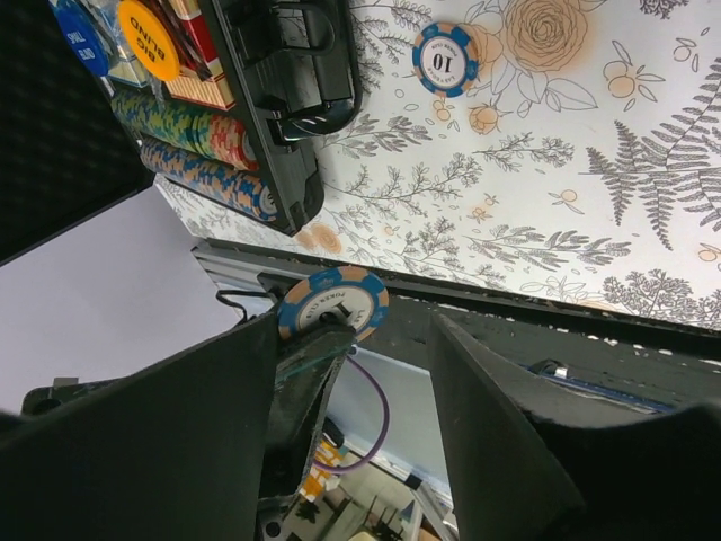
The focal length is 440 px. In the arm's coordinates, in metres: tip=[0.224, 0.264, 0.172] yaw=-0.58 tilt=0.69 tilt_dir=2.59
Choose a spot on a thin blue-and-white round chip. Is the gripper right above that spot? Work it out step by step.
Thin blue-and-white round chip: at (346, 292)
Where the gripper would land: (370, 305)
Offset right in the picture ≈ -0.006 m
Offset up in the picture ≈ 0.008 m
Picture right, in the arm's axes = (cos(yaw), sin(yaw)) = (cos(-0.58), sin(-0.58)) = (0.836, -0.548)
Picture up, in the arm's axes = (-sin(yaw), cos(yaw)) = (0.548, 0.836)
Move = offset right × picture right + offset up × picture up = -0.006 × (0.836, -0.548) + 0.008 × (0.548, 0.836) = (-0.001, 0.010) m
Goal = tip + move = (0.224, 0.264) + (-0.001, 0.010) = (0.223, 0.274) m
Distance to move = √((-0.001)² + 0.010²) = 0.010 m
Lined up (within 0.02 m)? 0.010 < 0.02, so yes
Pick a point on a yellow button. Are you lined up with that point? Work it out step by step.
Yellow button: at (147, 34)
Where the gripper would land: (370, 305)
Offset right in the picture ≈ -0.224 m
Offset up in the picture ≈ 0.008 m
Picture right, in the arm's axes = (cos(yaw), sin(yaw)) = (cos(-0.58), sin(-0.58)) = (0.836, -0.548)
Picture up, in the arm's axes = (-sin(yaw), cos(yaw)) = (0.548, 0.836)
Move = offset right × picture right + offset up × picture up = -0.224 × (0.836, -0.548) + 0.008 × (0.548, 0.836) = (-0.183, 0.129) m
Goal = tip + move = (0.224, 0.264) + (-0.183, 0.129) = (0.041, 0.393) m
Distance to move = √((-0.183)² + 0.129²) = 0.224 m
Lined up (within 0.02 m)? 0.224 ≥ 0.02, so no
